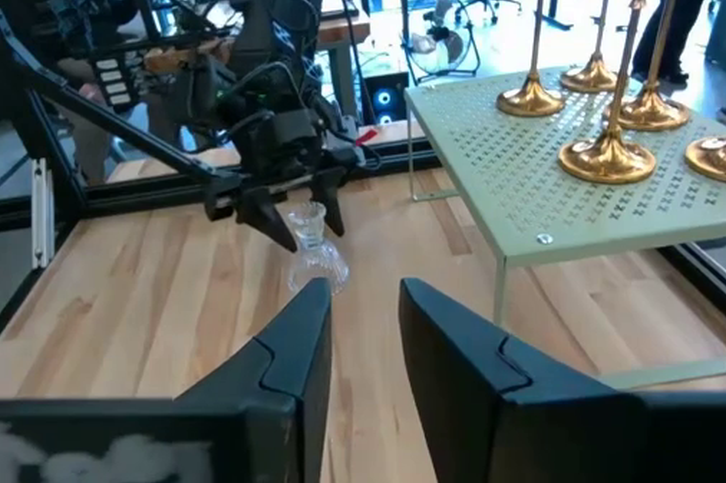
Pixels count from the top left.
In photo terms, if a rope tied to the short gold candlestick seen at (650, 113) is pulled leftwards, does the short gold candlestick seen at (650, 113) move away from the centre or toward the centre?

Toward the centre

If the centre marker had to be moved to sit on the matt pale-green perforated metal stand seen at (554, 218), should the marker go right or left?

Right

